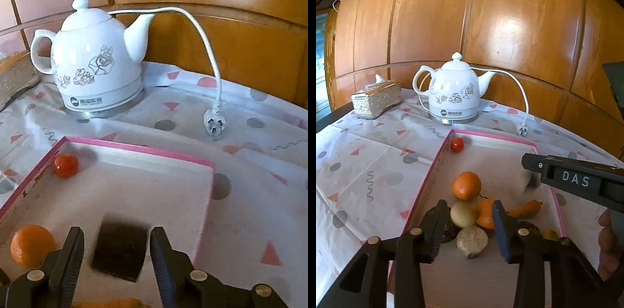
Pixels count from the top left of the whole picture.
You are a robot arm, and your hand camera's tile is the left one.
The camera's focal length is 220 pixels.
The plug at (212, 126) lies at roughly 11.9 in from the camera.
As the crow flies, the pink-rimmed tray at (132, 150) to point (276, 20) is 12.2 in.
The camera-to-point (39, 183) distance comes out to 8.9 in.
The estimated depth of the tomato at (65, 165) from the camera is 9.4 in.
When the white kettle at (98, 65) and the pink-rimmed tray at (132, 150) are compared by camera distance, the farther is the white kettle.
